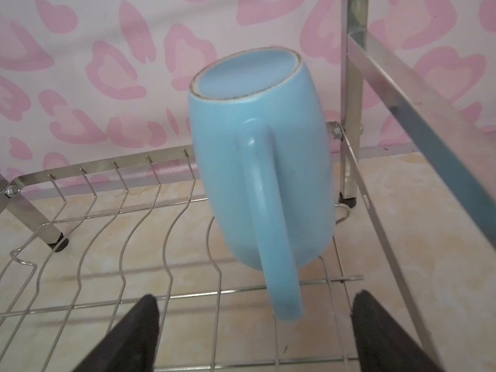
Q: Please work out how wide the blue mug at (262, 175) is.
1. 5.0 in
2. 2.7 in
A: 2
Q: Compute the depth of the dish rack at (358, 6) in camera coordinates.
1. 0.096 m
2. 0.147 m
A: 2
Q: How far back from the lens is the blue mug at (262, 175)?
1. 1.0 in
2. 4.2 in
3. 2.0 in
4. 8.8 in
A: 2
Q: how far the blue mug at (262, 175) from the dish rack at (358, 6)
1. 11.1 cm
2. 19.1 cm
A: 1
